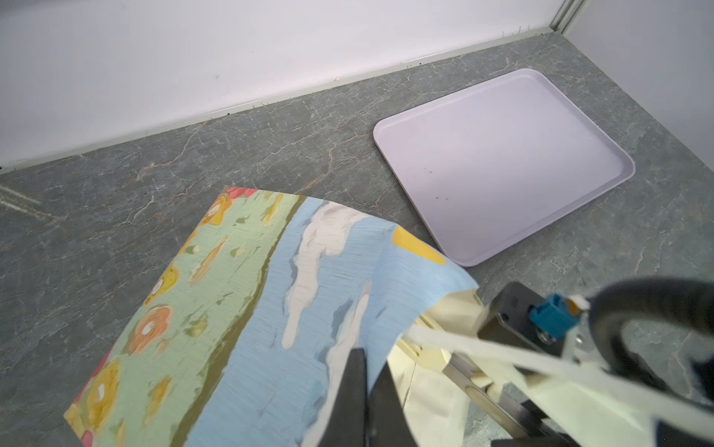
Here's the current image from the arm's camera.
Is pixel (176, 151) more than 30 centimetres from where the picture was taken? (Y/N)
Y
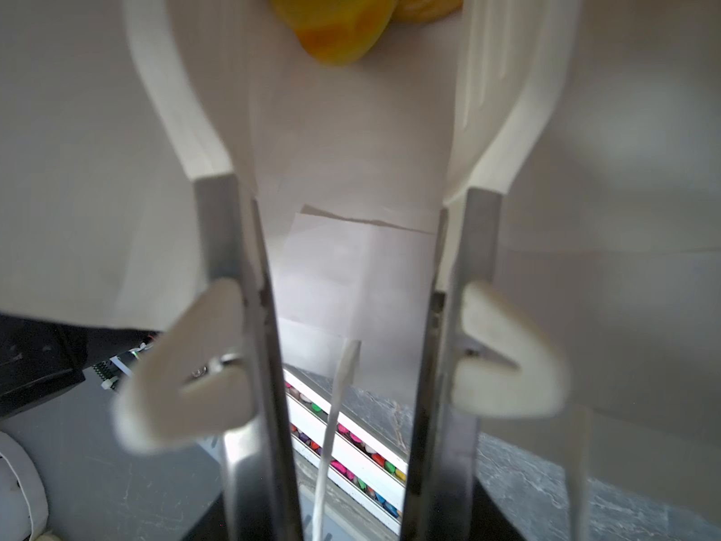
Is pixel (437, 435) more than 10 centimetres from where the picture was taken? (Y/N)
N
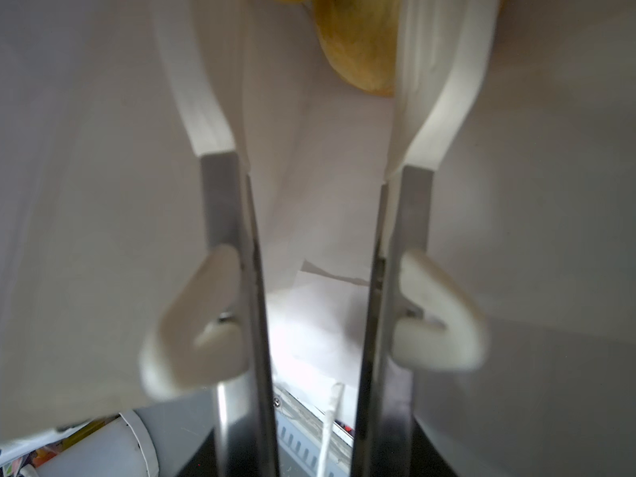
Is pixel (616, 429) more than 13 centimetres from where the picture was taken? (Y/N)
Y
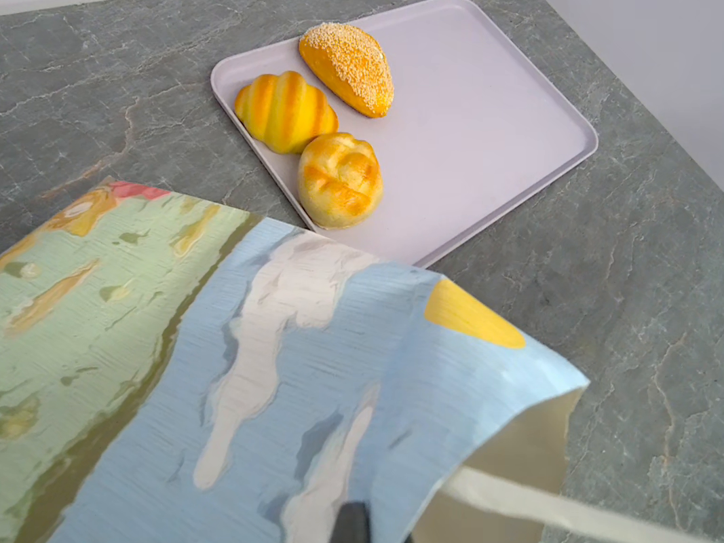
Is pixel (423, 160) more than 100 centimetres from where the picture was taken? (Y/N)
N
